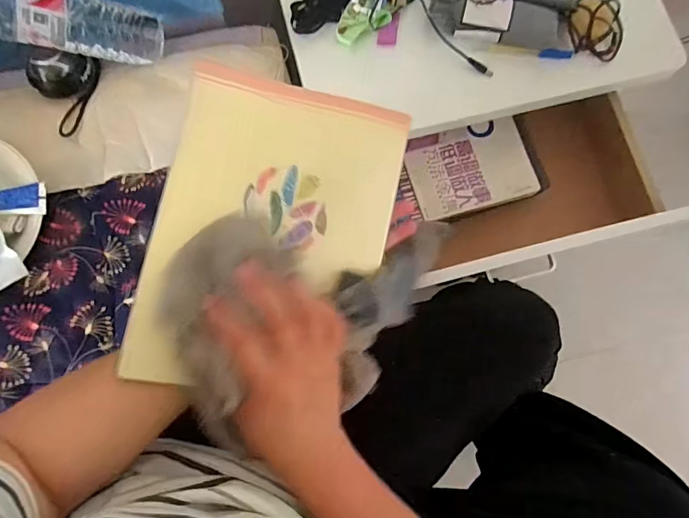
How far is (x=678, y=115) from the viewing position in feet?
3.900

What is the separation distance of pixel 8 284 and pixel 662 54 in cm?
81.8

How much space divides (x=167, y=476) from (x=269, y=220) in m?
0.207

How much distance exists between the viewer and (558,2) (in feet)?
1.650

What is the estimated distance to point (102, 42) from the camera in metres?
0.505

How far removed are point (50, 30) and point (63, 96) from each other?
3.12 inches

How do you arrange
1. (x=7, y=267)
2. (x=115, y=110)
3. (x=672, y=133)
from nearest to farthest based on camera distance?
(x=7, y=267), (x=115, y=110), (x=672, y=133)

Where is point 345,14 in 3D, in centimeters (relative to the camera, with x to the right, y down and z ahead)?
(0.2, -29.7, 50.3)

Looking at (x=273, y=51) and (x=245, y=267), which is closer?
(x=245, y=267)

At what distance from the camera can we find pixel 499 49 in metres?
0.507

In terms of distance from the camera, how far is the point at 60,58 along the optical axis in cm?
50.4

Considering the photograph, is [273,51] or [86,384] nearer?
[86,384]

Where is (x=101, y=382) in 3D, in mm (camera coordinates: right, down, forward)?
(-172, 87, 301)

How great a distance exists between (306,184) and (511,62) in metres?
0.335

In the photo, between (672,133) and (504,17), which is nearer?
(504,17)

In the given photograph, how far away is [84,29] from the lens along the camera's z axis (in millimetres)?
486

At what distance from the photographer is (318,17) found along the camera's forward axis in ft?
1.639

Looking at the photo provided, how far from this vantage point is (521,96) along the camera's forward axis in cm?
51.0

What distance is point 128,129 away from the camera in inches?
20.81

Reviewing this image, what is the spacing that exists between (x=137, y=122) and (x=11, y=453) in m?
0.397

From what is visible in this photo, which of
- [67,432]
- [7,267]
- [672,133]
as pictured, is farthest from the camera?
[672,133]

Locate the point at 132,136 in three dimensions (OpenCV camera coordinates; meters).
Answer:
(-0.269, -0.156, 0.528)

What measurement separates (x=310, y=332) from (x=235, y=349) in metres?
0.053
